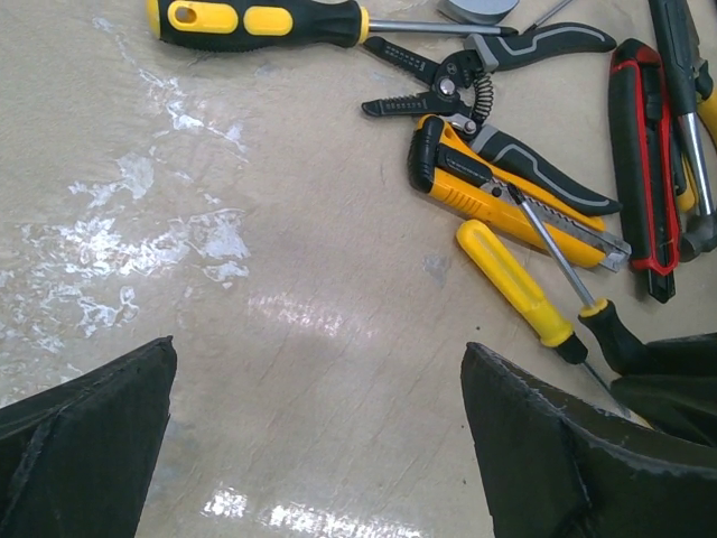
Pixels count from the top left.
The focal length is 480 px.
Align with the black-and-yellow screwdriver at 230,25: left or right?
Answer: left
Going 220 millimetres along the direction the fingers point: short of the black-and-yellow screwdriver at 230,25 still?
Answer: no
